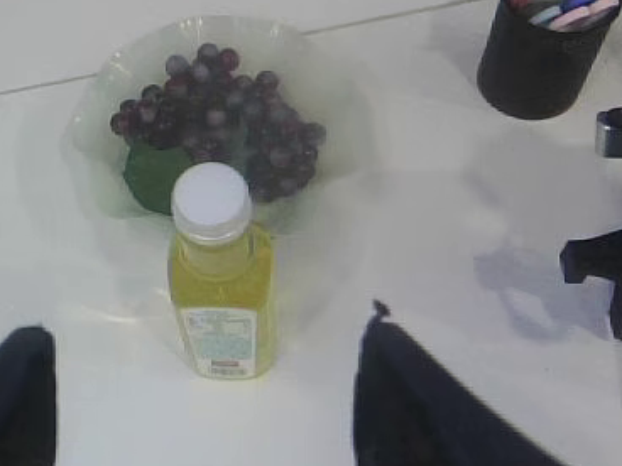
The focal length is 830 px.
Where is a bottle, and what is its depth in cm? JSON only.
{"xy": [220, 279], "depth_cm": 45.7}
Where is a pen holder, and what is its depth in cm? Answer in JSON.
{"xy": [546, 34], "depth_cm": 58.2}
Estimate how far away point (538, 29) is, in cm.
58.3
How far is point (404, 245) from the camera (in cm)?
61.7
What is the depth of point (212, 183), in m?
0.423
